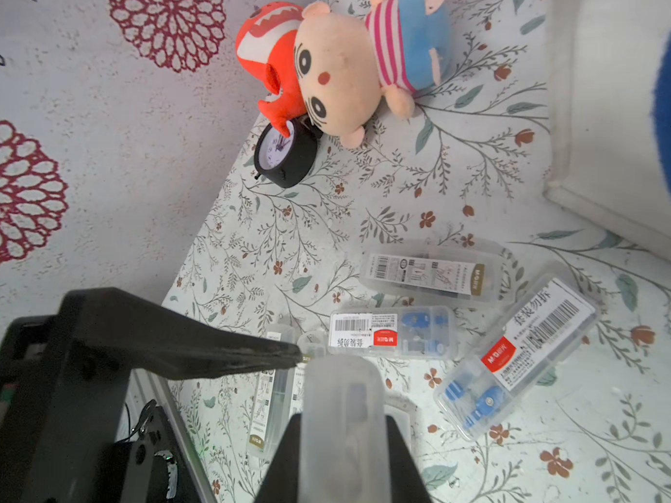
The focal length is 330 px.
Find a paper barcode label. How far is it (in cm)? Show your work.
Position in the image: (555, 311)
Endpoints: (494, 373), (575, 292)
Apparent size = sqrt((575 - 494)^2 + (373 - 292)^2) = 115 px
True size ≈ 7.6 cm
Depth = focal length * true size / apparent size = 330 * 7.6 / 115 = 21.8 cm
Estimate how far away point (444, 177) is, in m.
0.324
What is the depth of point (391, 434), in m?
0.083
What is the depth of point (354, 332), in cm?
31.7
